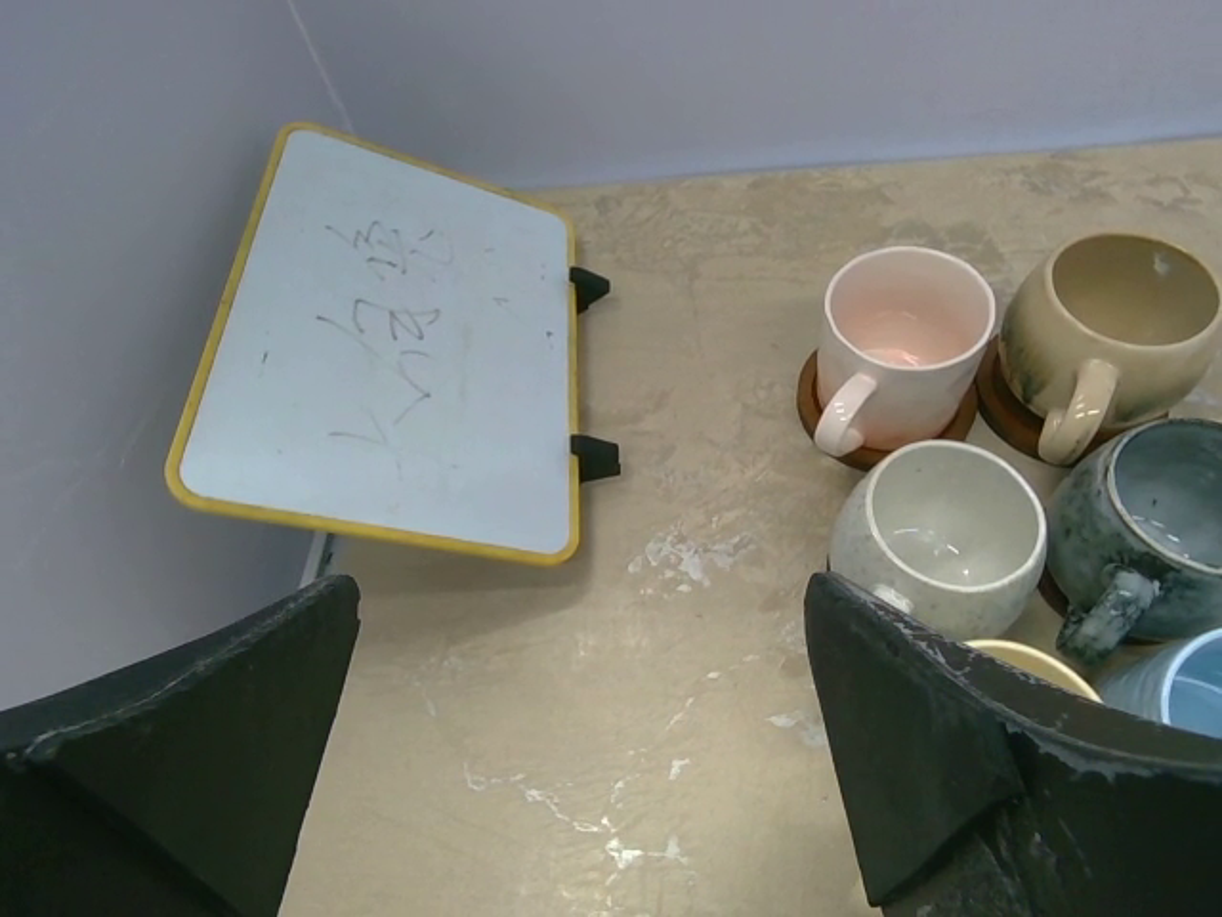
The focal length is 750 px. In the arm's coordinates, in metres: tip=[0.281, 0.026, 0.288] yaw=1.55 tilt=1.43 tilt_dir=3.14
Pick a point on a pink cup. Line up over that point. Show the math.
Pink cup: pixel (907, 325)
Where the gripper would land: (678, 815)
Error right in the image ≈ 0.154 m
Error up in the image ≈ 0.250 m
Image right, in the arm's axes = (cos(yaw), sin(yaw)) = (cos(1.55), sin(1.55)) = (0.021, 1.000)
Image up, in the arm's axes = (-sin(yaw), cos(yaw)) = (-1.000, 0.021)
Move = error right × image right + error up × image up = 0.154 × (0.021, 1.000) + 0.250 × (-1.000, 0.021) = (-0.247, 0.159) m
Goal = tip + move = (0.281, 0.026) + (-0.247, 0.159) = (0.034, 0.185) m
Distance to move = √((-0.247)² + 0.159²) = 0.294 m
Lined up before the move (within 0.02 m)? 0.294 ≥ 0.02, so no
